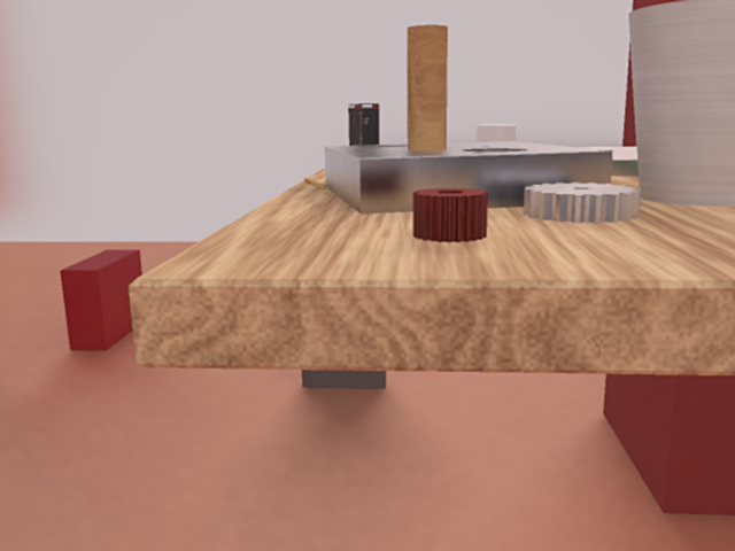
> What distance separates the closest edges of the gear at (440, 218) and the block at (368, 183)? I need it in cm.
Approximately 6 cm.
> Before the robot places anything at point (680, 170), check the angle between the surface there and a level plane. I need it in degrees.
Approximately 82°.
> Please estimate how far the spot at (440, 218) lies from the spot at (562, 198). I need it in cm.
Approximately 7 cm.
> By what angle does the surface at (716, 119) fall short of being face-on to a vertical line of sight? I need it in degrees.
Approximately 83°.
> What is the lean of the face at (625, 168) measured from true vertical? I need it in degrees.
Approximately 0°.
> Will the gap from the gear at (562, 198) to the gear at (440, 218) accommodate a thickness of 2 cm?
Yes.
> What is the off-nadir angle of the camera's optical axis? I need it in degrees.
Approximately 76°.
